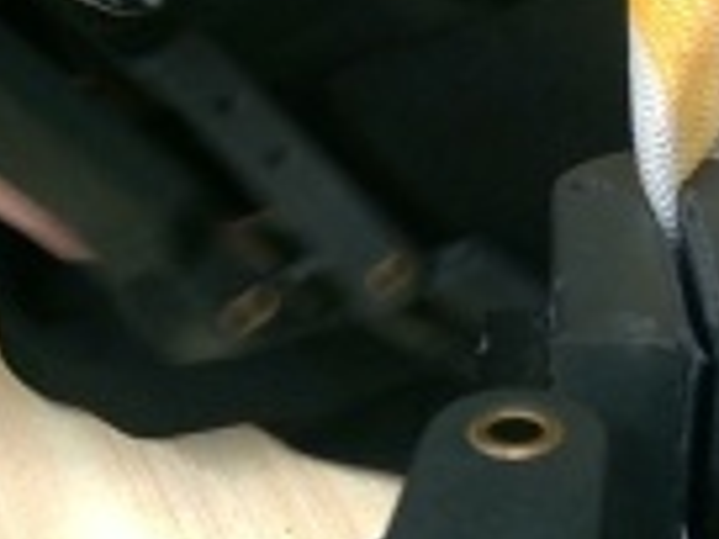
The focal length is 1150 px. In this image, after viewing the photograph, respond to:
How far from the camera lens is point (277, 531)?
0.222m

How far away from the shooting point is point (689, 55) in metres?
0.100

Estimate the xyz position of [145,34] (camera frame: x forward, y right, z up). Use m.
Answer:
(0.152, -0.027, 0.030)

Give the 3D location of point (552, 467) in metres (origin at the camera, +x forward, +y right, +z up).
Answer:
(0.068, 0.011, -0.012)

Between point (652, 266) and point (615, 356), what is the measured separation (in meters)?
0.012

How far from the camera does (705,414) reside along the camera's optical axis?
0.263 ft

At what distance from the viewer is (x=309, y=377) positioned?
0.218 metres

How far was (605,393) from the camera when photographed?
0.253 feet

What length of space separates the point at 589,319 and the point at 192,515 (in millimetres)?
162

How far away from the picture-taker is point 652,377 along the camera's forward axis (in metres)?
0.076

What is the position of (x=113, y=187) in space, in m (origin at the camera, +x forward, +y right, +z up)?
(0.153, -0.030, 0.011)

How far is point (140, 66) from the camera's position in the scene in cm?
15.2

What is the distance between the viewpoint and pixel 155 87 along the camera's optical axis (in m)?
0.153

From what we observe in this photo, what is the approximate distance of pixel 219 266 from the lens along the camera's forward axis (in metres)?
0.163
